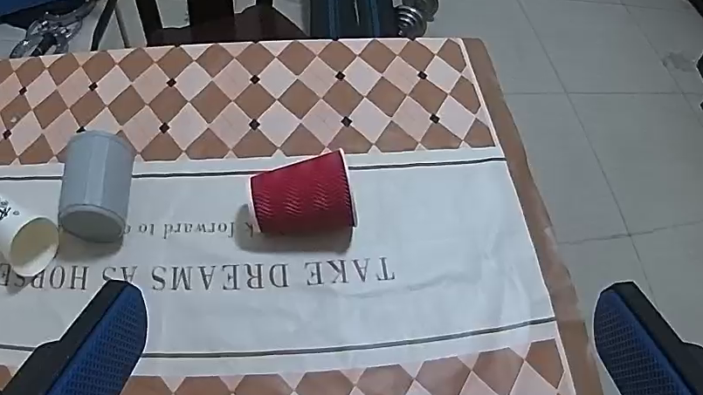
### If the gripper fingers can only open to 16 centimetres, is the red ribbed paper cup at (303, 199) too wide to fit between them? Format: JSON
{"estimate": false}

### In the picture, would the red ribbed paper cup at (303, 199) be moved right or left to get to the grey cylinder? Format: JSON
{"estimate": "left"}

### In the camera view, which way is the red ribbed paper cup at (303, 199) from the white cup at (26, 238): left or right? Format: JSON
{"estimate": "right"}

